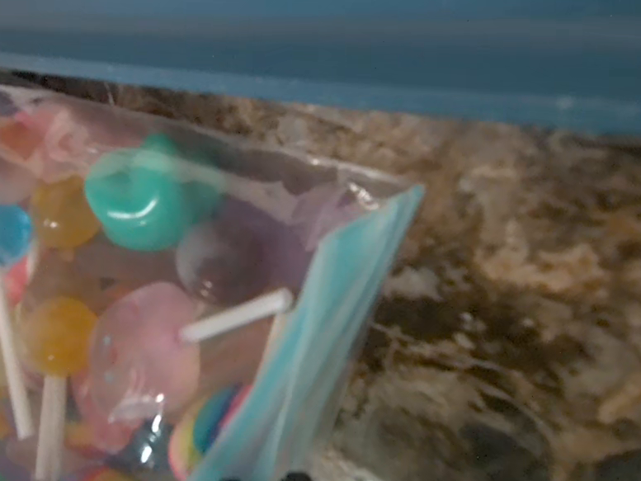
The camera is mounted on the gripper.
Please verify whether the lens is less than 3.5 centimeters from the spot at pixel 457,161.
no
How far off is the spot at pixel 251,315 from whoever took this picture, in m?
0.087 meters
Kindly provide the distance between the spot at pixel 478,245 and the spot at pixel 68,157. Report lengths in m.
0.073 meters
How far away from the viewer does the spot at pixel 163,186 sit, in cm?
9.0 centimeters
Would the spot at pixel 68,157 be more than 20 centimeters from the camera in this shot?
no
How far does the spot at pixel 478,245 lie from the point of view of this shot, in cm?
8.2 centimeters
